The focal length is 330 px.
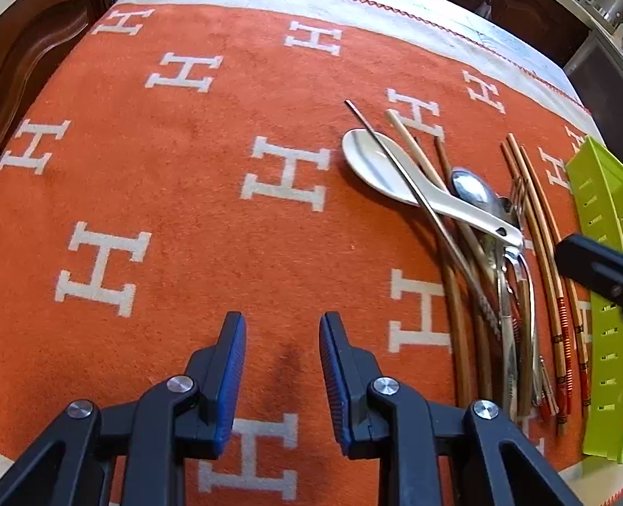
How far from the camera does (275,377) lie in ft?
0.482

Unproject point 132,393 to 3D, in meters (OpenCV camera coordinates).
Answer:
(-0.080, 0.066, 0.128)

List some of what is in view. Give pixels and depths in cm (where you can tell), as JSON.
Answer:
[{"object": "white ceramic spoon", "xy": [374, 162], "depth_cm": 19.0}, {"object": "green tray", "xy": [611, 377]}, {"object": "cloth", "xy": [171, 175], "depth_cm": 17.0}, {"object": "steel spoon", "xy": [474, 192], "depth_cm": 20.5}]

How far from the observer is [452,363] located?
16.9 centimetres

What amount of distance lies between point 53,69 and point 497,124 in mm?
469

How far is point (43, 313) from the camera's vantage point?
127mm

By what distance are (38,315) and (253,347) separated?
11.5 centimetres

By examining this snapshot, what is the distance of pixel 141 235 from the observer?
0.507 feet

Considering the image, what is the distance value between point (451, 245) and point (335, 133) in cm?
10.0

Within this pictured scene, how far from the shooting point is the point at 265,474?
0.424 feet

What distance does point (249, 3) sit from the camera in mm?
248

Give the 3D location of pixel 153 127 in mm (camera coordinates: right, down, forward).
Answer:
(-96, -77, 178)

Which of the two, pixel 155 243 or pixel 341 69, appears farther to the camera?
pixel 341 69

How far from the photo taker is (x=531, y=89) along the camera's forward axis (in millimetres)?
315

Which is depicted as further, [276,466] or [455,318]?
[455,318]

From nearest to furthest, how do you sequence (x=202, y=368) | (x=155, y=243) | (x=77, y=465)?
(x=77, y=465)
(x=202, y=368)
(x=155, y=243)

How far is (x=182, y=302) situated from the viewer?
0.489 feet

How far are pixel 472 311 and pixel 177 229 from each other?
0.568 feet
